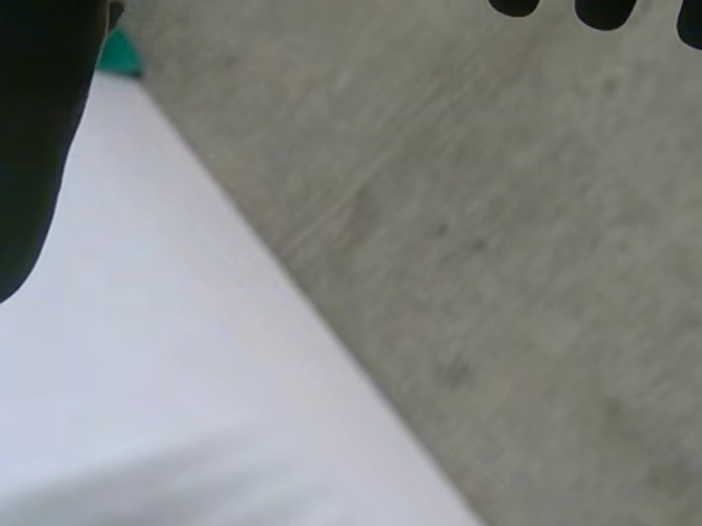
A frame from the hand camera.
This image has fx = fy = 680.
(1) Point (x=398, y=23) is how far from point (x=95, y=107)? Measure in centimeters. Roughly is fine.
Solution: 30 centimeters
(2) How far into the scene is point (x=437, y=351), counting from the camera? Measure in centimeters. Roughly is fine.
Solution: 64 centimeters.
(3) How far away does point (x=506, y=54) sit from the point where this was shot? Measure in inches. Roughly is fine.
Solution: That's 25 inches.
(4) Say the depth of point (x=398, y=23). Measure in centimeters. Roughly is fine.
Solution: It's about 68 centimeters away.
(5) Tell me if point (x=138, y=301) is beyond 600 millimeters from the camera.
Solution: No.
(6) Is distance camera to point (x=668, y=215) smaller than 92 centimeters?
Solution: Yes.
